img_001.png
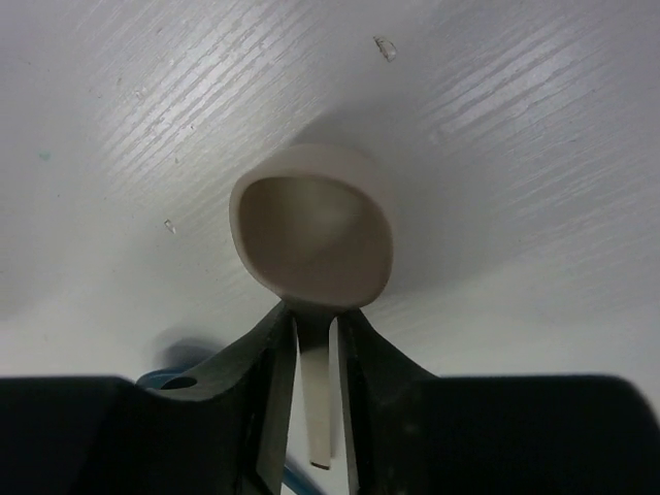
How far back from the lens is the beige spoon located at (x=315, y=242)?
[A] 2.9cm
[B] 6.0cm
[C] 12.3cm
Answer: C
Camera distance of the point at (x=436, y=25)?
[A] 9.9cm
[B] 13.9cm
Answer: A
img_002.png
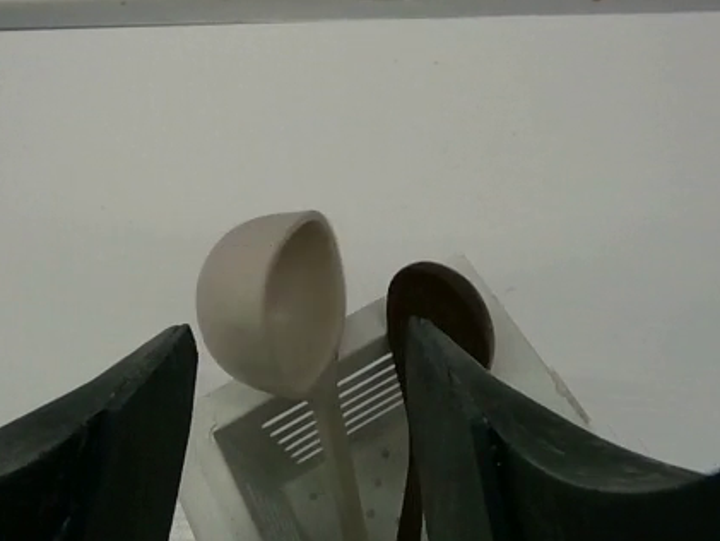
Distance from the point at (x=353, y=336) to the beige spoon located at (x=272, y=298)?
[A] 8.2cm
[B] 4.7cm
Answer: B
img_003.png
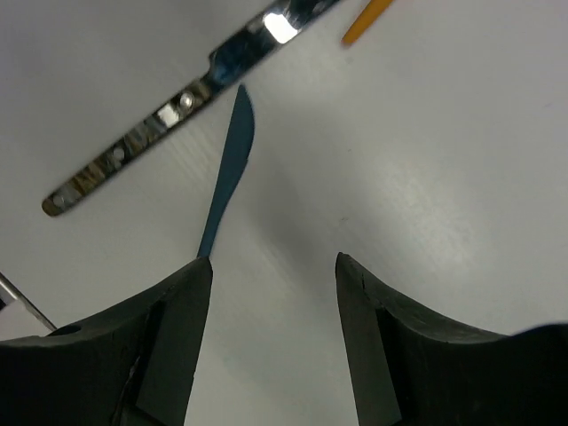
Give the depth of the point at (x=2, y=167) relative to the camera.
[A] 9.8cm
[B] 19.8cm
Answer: B
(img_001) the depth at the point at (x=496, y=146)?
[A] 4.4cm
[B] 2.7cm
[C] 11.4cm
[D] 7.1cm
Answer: C
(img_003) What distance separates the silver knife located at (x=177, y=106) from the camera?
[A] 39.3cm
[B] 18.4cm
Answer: B
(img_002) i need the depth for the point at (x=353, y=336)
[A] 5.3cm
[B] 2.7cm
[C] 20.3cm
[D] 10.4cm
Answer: C
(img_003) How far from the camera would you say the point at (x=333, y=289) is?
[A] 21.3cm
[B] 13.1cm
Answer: A
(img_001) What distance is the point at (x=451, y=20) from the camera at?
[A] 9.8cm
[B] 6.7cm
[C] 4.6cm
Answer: A
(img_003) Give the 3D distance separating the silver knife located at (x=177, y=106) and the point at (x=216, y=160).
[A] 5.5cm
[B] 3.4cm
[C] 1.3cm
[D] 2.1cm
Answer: B
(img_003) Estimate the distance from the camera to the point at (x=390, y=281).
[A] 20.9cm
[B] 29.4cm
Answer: A
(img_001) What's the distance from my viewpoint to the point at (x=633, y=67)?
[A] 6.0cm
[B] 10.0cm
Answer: B
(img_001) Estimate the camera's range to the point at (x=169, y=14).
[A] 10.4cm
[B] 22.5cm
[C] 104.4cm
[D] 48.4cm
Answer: A
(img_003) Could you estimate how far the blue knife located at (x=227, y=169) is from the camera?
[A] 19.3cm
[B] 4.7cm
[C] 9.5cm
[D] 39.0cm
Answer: A
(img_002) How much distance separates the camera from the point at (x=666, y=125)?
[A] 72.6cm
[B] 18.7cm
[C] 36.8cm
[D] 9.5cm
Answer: C
